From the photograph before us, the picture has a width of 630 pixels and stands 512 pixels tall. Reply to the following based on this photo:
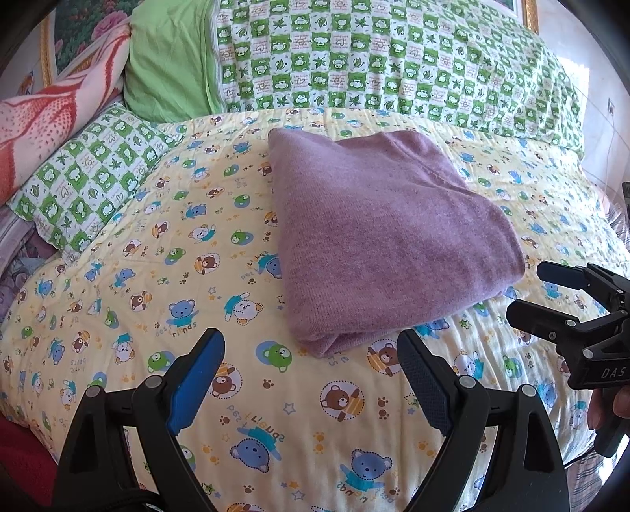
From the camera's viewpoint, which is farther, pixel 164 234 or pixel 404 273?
pixel 164 234

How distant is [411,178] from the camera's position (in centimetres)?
23.2

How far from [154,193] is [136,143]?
138 mm

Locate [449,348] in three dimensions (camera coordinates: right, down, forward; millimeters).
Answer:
(120, 73, 176)

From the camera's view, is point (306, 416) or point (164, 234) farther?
point (164, 234)

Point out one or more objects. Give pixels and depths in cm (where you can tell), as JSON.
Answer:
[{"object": "smaller checked pillow", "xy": [86, 177]}, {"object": "purple knit garment", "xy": [386, 232], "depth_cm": 18.0}, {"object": "yellow bear-print sheet", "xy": [157, 284], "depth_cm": 23.6}, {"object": "red-and-pink blanket", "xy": [51, 122]}]

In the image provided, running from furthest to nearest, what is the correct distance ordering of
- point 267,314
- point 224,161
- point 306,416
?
point 224,161 → point 267,314 → point 306,416

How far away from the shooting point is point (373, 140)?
0.981ft

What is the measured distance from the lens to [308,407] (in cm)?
15.4

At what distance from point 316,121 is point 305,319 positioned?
42.5 cm

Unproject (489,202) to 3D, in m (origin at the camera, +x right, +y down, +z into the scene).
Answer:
(0.178, -0.061, 0.188)

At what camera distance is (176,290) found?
231mm

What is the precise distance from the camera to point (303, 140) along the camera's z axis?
0.933ft

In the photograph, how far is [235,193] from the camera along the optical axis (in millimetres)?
333

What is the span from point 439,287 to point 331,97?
484mm

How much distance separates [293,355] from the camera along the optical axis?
7.26 inches

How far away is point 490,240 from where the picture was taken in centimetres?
17.4

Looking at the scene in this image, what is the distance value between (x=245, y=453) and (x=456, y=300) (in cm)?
19.2
